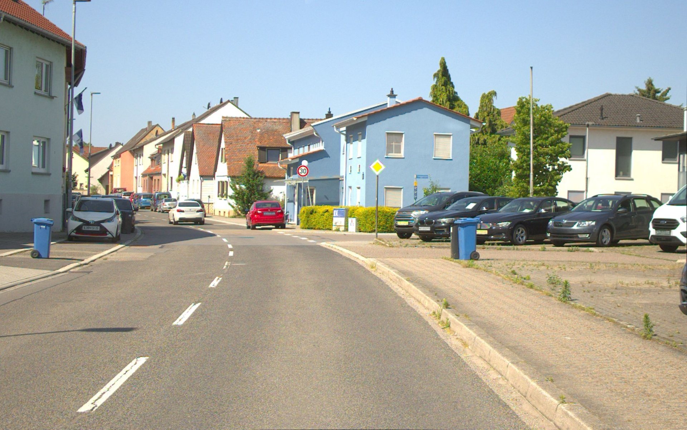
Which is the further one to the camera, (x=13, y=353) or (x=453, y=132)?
(x=453, y=132)

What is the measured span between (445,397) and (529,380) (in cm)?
74

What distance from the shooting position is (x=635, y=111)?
65.6 m

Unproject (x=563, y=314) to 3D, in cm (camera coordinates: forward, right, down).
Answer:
(1459, 264, 122)

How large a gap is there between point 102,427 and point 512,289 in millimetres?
10937

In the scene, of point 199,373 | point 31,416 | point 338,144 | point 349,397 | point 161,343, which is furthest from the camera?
point 338,144

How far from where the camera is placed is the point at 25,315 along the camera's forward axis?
1583 cm

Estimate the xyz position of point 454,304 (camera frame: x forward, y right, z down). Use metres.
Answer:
(15.69, 1.45, 1.18)

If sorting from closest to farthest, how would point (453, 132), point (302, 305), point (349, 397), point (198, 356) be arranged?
point (349, 397)
point (198, 356)
point (302, 305)
point (453, 132)

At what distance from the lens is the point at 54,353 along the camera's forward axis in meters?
11.9

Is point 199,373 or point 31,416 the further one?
point 199,373

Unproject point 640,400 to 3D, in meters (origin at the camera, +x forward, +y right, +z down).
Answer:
(8.61, 2.10, 1.32)

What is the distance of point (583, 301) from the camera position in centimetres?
1595

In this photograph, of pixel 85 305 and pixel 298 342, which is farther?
pixel 85 305

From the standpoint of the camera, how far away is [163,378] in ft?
33.1

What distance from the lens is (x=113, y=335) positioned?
13.3m

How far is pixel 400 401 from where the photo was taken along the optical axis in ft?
29.9

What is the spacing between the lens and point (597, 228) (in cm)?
3411

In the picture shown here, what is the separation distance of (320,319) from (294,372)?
15.2ft

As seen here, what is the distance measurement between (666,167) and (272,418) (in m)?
59.0

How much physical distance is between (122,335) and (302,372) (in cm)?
341

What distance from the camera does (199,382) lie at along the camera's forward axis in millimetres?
10025

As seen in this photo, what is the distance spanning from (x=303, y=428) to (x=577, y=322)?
6.26 meters
